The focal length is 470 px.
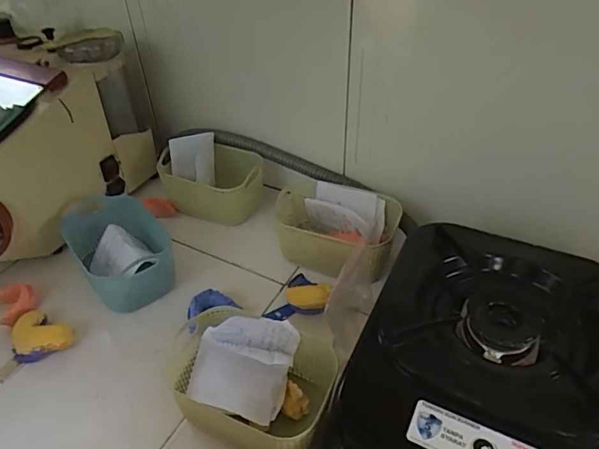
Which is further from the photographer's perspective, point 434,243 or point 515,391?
point 434,243

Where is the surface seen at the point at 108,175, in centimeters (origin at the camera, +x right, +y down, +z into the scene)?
(-31.3, -8.0, 74.7)

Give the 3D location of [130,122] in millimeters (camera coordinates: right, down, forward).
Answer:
(-307, -185, 830)

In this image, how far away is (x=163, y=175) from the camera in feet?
2.427

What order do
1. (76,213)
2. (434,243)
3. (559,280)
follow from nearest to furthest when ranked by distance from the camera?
(559,280)
(434,243)
(76,213)

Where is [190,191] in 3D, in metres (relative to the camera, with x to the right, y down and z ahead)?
(-0.173, -0.053, 0.730)

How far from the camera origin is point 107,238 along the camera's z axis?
668 millimetres

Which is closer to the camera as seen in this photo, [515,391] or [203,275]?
[515,391]

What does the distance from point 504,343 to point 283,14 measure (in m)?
0.827

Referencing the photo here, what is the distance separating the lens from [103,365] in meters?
0.574

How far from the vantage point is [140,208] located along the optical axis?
2.269 ft

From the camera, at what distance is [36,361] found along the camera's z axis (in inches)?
22.31

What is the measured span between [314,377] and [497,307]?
0.209 m

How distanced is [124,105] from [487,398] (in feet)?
2.282

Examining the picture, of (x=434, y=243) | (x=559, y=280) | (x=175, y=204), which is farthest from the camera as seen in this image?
(x=175, y=204)

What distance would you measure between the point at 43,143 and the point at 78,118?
0.062 metres

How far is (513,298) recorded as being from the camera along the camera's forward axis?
499 millimetres

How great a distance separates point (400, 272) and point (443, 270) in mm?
46

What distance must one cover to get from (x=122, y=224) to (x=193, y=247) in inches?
4.63

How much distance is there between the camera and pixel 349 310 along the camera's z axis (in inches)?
23.56

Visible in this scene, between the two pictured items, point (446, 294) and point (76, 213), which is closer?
point (446, 294)

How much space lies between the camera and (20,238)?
670 mm

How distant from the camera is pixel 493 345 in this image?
1.584ft
